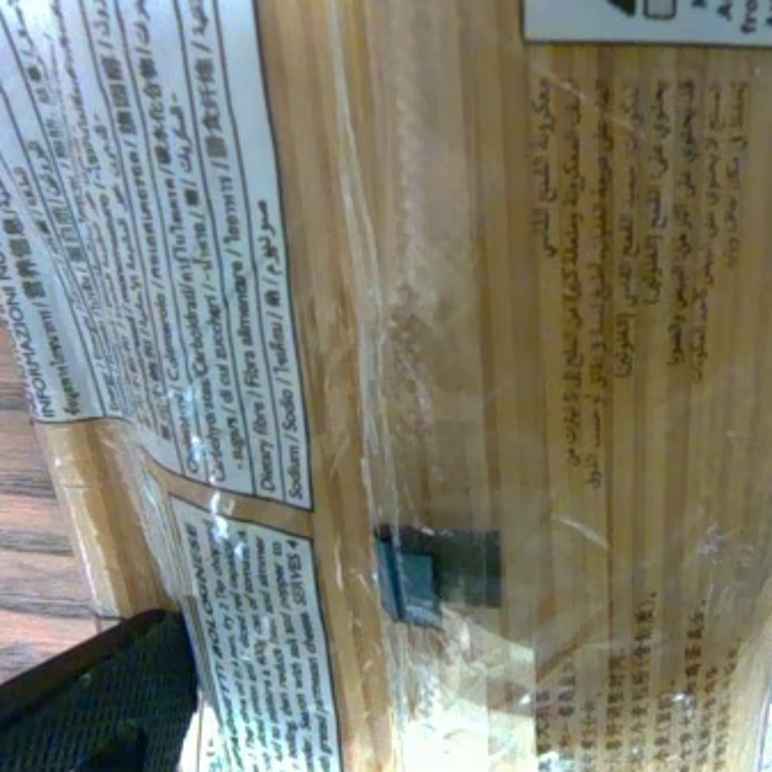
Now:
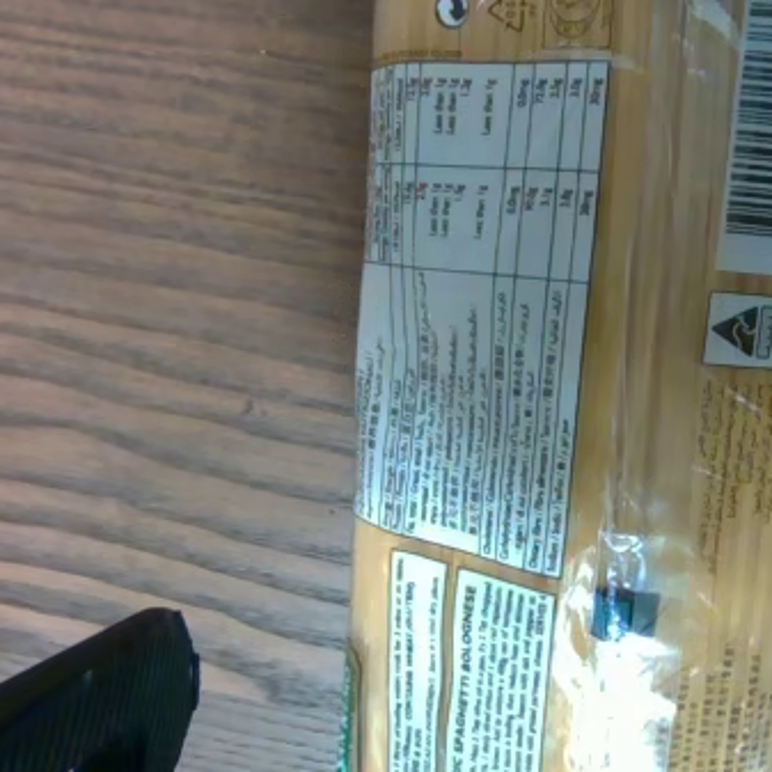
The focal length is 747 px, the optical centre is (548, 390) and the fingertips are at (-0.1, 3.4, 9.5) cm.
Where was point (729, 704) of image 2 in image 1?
[652, 696]
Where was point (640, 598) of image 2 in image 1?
[452, 548]
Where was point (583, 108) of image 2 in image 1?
out of view
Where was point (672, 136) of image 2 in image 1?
out of view
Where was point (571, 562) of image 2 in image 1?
[327, 481]
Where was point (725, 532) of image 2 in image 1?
[613, 407]
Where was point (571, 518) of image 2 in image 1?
[312, 399]
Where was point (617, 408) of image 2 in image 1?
[354, 174]
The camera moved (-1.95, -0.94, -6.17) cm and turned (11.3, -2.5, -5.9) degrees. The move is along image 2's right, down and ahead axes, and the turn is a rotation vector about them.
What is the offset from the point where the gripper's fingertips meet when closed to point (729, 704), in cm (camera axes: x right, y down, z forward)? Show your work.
In image 1: (652, 696)
Lens distortion: small
With the camera's turn undone = (652, 696) rotated by (-11.3, 2.5, 5.9) degrees = (655, 901)
Shift in y = 901 - 704 = 197 px
Pixels from centre = 901 - 390 = 511 px
Depth = (focal length · move down - pixels from centre · move ahead) / shift = (747 · (-0.94) - 511 · (-6.17)) / 197 = (-702.18 - (-3152.87)) / 197 = 2450.69 / 197 = 12.4 cm
Right of the camera = (x - centre x) · depth / focal length = (729 - 548) · 12.4 / 747 = 3.0 cm
Down from the camera = (y - centre y) · depth / focal length = (704 - 390) · 12.4 / 747 = 5.2 cm
From the fingertips = (right, down, depth) - fingertips = (3.0, 5.2, 12.4) - (-0.1, 3.4, 9.5) = (3.1, 1.8, 2.9) cm
Would the fingertips close on that exact spot? no
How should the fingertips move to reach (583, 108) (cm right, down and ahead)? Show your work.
In image 1: out of view, so can't triangulate
Depth by eye ≈ 10.9 cm
Right of the camera = (x - centre x) · depth / focal length = (583 - 548) · 10.9 / 747 = 0.5 cm
Down from the camera = (y - centre y) · depth / focal length = (108 - 390) · 10.9 / 747 = -4.1 cm
From the fingertips = (right, down, depth) - fingertips = (0.5, -4.1, 10.9) - (-0.1, 3.4, 9.5) = (0.6, -7.5, 1.4) cm
Would the fingertips close on that exact spot? no
